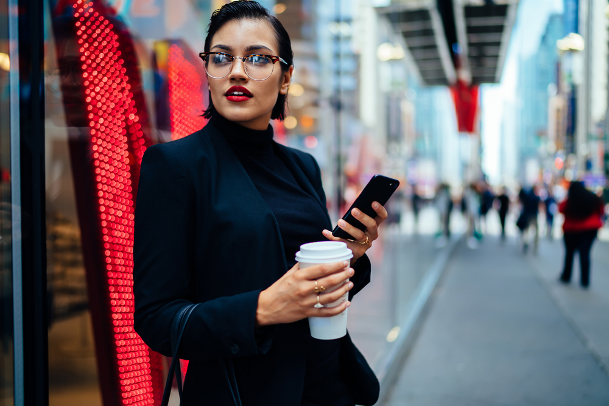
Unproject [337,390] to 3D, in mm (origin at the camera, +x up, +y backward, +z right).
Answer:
(-529, -1332, 92)

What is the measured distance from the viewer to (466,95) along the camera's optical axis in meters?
17.6

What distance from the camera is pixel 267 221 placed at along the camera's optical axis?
1099 mm

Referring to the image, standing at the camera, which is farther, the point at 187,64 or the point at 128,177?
the point at 187,64

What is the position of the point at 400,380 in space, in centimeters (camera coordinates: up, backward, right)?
(-158, -422, 86)

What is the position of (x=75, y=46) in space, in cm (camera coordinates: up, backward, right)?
(46, -138, -67)

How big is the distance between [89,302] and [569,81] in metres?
24.2

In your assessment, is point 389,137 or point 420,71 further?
point 420,71

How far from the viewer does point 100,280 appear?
1511 millimetres

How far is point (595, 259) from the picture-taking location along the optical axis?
11.1m

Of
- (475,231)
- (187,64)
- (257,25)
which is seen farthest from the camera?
(475,231)

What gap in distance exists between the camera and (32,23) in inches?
49.0

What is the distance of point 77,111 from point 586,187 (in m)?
8.22

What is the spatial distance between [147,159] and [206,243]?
23 centimetres

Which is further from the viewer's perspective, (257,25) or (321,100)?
(321,100)

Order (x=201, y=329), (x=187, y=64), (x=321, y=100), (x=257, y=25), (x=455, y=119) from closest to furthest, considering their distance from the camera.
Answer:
(x=201, y=329) → (x=257, y=25) → (x=187, y=64) → (x=321, y=100) → (x=455, y=119)

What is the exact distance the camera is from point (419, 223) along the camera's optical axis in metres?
8.53

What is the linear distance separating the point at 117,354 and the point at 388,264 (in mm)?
3947

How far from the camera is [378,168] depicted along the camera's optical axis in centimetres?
528

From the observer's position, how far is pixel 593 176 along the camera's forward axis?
22.0m

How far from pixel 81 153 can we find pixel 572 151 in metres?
31.3

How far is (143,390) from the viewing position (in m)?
1.57

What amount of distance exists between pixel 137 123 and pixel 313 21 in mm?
2244
